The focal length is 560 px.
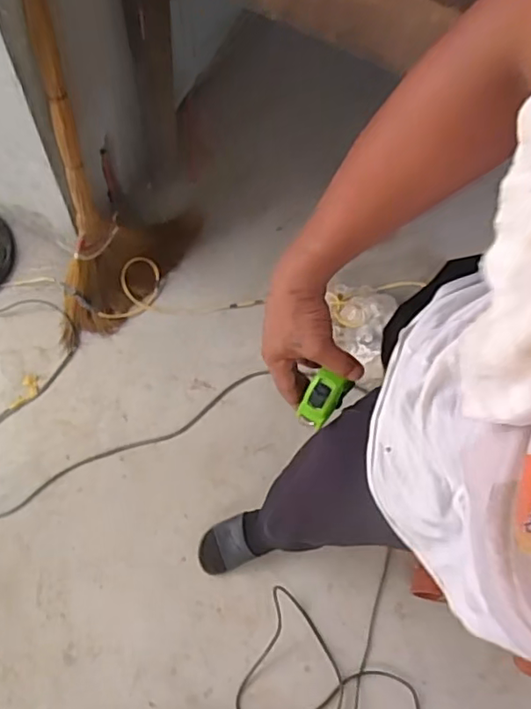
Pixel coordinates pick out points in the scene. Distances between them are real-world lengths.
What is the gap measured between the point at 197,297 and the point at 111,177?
0.334m

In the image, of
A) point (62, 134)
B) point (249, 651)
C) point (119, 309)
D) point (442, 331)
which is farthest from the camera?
point (119, 309)

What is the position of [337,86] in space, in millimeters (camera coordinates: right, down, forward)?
(145, -601, 1486)

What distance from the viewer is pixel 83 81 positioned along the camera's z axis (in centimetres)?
108.7

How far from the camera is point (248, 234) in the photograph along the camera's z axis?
1.444 m

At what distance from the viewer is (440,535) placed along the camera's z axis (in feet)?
1.594

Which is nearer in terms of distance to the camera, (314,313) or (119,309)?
(314,313)

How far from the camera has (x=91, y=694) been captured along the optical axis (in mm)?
1051

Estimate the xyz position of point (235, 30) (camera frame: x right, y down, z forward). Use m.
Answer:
(-0.094, -0.744, 1.491)

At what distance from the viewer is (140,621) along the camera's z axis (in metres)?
1.122

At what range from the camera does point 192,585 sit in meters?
1.160

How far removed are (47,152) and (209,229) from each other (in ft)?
1.495

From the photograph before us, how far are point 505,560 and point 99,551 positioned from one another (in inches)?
39.84

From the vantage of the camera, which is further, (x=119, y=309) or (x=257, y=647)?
(x=119, y=309)

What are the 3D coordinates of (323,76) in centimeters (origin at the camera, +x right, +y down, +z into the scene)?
(11.2, -62.3, 147.6)

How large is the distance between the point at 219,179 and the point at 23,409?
0.752 metres

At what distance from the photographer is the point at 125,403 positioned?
1.274 meters

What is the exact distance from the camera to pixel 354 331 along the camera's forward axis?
4.174 feet

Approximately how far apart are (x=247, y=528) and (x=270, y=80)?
1.068 m

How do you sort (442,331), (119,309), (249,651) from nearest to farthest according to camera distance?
(442,331) < (249,651) < (119,309)

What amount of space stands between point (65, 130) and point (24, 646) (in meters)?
1.015

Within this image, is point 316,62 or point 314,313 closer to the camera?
point 314,313

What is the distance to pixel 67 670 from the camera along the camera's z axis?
105.4cm
